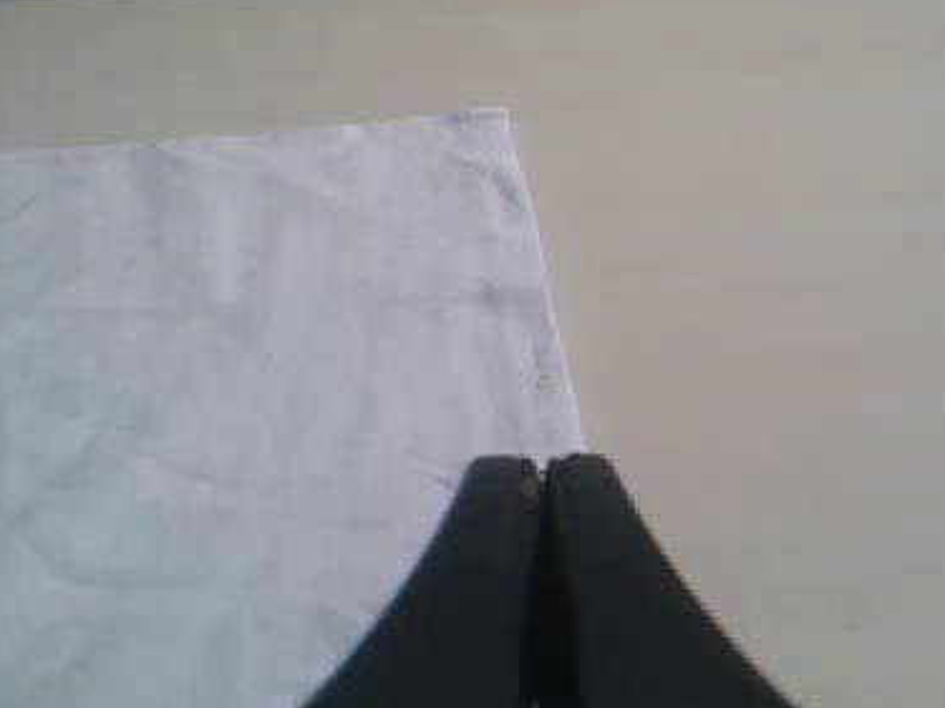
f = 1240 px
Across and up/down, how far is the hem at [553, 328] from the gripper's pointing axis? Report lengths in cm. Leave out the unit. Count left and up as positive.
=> (-1.0, -11.5)
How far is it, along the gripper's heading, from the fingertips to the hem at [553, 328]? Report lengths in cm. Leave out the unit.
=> 27.9
